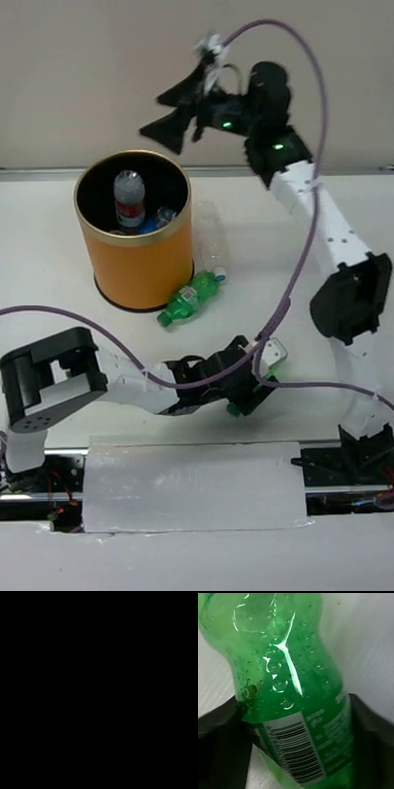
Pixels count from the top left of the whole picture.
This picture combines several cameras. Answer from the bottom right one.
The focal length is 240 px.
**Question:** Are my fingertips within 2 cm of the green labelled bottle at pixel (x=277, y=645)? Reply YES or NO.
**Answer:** NO

